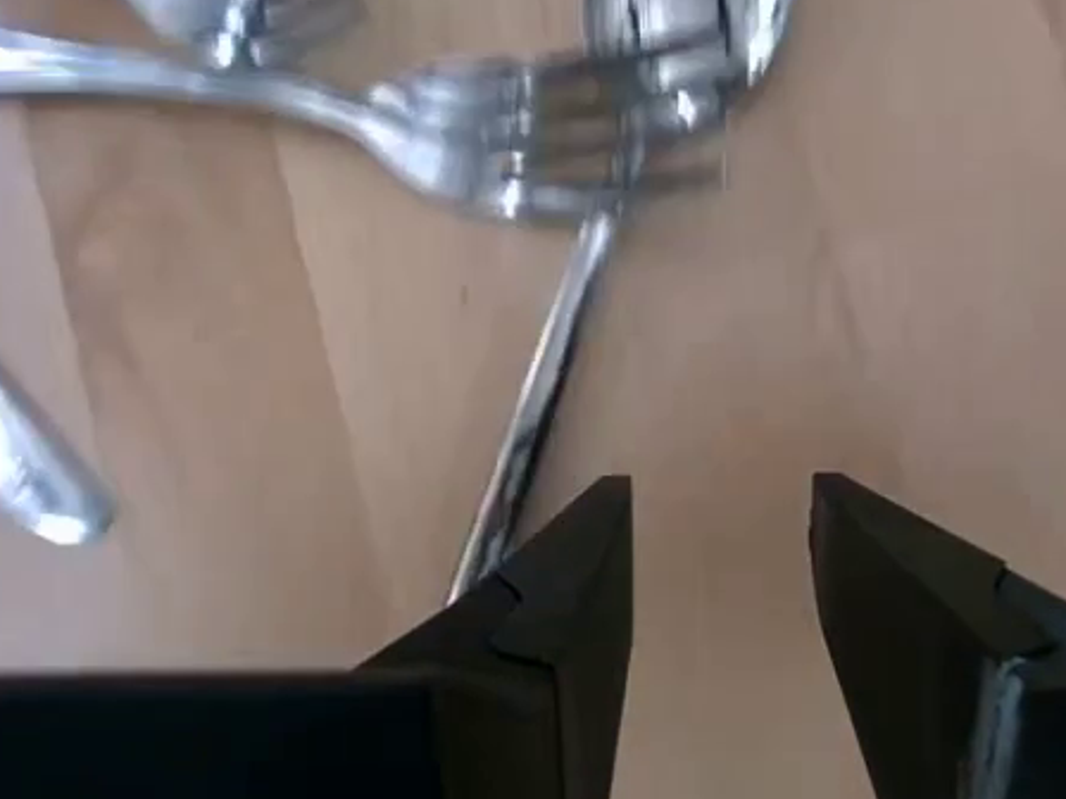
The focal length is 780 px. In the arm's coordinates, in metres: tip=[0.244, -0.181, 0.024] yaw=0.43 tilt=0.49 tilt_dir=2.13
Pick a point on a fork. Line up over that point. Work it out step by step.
Fork: at (484, 139)
Where the gripper would land: (718, 513)
Gap right in the image ≈ -0.043 m
Gap up in the image ≈ 0.069 m
Image right, in the arm's axes = (cos(yaw), sin(yaw)) = (cos(0.43), sin(0.43)) = (0.909, 0.417)
Image up, in the arm's axes = (-sin(yaw), cos(yaw)) = (-0.417, 0.909)
Move = gap right × image right + gap up × image up = -0.043 × (0.909, 0.417) + 0.069 × (-0.417, 0.909) = (-0.068, 0.045) m
Goal = tip + move = (0.244, -0.181) + (-0.068, 0.045) = (0.176, -0.136) m
Distance to move = √((-0.068)² + 0.045²) = 0.082 m
Already lined up (within 0.02 m)? 0.082 ≥ 0.02, so no
